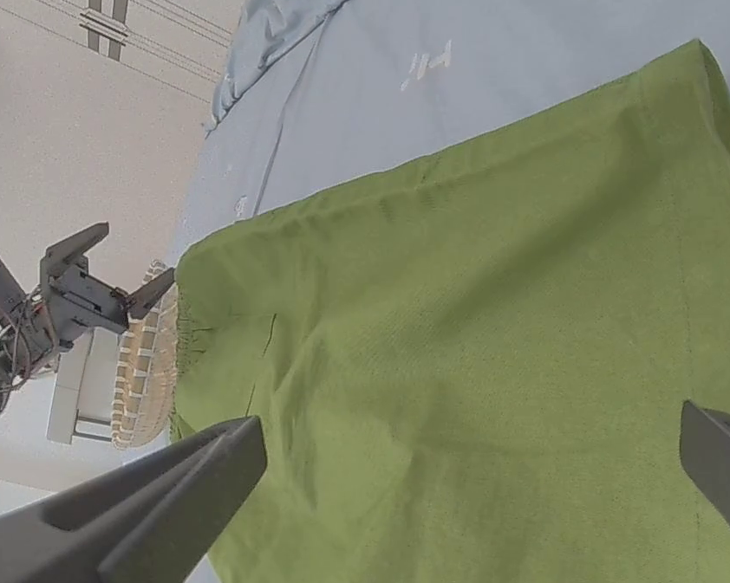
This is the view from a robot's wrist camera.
<question>Which is nearest the camera out of pixel 118,121 and pixel 697,193?</question>
<answer>pixel 697,193</answer>
<question>How far back is pixel 380,469 relative to pixel 605,501, as seen by the camera (inches)?</question>
<answer>Looks like 3.1 inches.</answer>
<question>In this picture, how far from the camera is pixel 558,239 (inches)?</question>
<answer>The depth is 5.8 inches.</answer>
<question>Depth to pixel 707,81, please. Use inches.</question>
<answer>3.8 inches.</answer>
<question>Could you estimate how far pixel 611,567 is from the camera (inches)?</question>
<answer>Roughly 4.4 inches from the viewpoint.</answer>
<question>How far do you reckon pixel 611,567 is from pixel 558,239 (inches)?</question>
<answer>4.3 inches</answer>
<question>Tell me the distance between pixel 118,121 and pixel 380,469. Use inches.</question>
<answer>My estimate is 108.3 inches.</answer>
